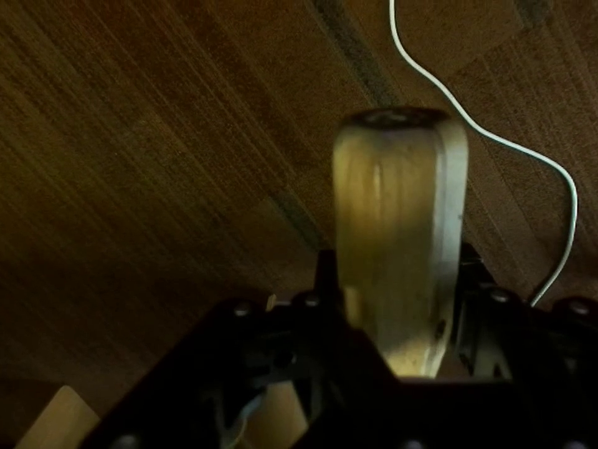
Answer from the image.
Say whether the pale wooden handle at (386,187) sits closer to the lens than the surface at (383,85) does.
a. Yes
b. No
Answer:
a.
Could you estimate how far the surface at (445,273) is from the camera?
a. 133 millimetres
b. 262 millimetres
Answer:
a.
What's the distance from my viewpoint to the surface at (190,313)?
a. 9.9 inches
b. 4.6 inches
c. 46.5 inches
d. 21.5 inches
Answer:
c.
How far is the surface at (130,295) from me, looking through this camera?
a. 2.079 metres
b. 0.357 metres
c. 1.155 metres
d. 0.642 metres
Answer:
c.
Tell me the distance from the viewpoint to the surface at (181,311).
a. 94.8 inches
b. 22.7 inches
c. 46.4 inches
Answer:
c.
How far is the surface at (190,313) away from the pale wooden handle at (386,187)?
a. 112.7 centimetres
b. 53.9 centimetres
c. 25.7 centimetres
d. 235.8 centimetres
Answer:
a.
